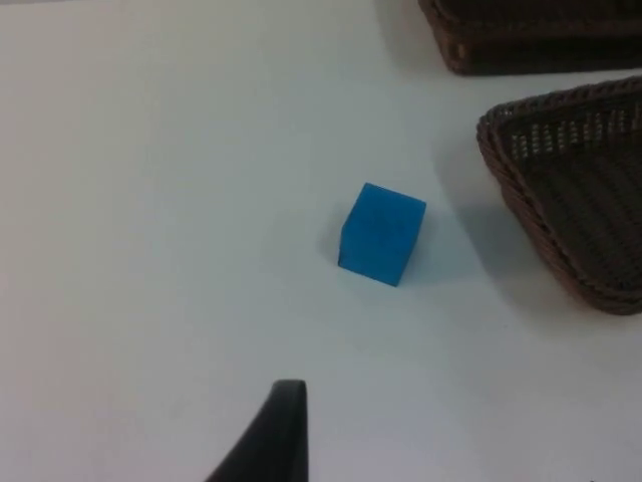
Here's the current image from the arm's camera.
width of the blue cube (meters):
0.05
the blue cube z distance from camera (meters):
0.43
